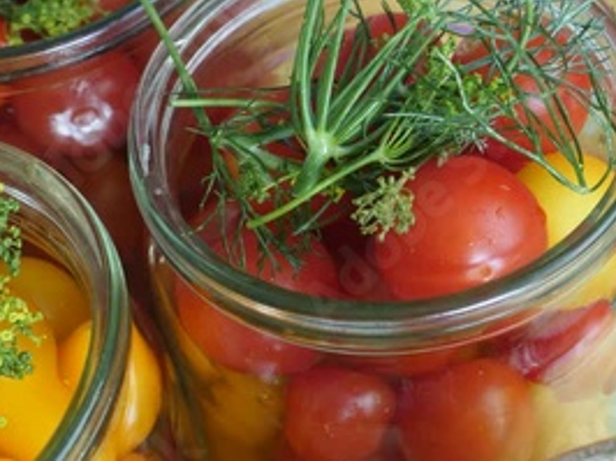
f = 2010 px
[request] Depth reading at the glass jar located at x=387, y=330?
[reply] It's roughly 12.6 inches from the lens.
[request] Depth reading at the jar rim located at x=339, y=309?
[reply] It's roughly 12.5 inches from the lens.
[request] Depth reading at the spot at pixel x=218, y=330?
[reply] It's roughly 13.3 inches from the lens.
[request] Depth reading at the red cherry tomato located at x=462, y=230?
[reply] It's roughly 12.8 inches from the lens.
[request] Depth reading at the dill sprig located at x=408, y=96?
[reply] It's roughly 13.3 inches from the lens.
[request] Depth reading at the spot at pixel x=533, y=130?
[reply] It's roughly 13.5 inches from the lens.
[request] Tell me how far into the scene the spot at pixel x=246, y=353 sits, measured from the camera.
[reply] Maybe 13.2 inches.
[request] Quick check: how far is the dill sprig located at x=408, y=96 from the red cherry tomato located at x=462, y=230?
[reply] Around 1.1 inches.
